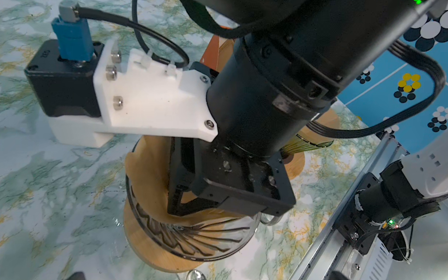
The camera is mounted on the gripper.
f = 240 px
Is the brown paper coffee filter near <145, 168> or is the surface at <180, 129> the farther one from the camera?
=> brown paper coffee filter near <145, 168>
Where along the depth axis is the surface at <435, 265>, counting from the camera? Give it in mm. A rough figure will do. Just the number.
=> 526
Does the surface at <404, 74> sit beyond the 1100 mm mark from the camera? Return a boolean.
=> False
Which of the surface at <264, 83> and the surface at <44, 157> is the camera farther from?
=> surface at <44, 157>
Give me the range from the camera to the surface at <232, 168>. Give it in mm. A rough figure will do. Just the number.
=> 134
